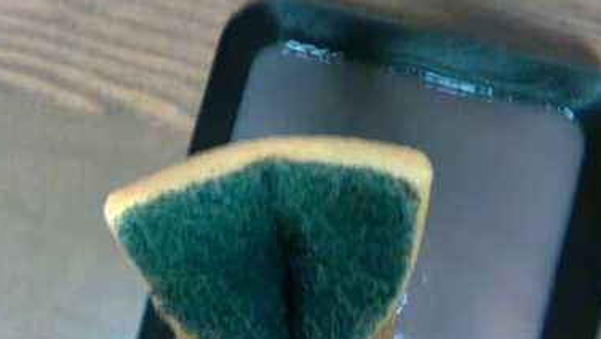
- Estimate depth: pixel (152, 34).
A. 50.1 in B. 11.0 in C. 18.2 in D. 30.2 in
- B. 11.0 in
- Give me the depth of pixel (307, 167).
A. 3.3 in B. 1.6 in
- A. 3.3 in
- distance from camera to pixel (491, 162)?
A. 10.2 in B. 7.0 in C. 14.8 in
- A. 10.2 in
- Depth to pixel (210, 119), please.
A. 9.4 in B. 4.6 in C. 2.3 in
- A. 9.4 in
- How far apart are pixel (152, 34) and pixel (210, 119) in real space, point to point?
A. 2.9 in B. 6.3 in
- A. 2.9 in
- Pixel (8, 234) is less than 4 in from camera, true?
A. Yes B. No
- B. No
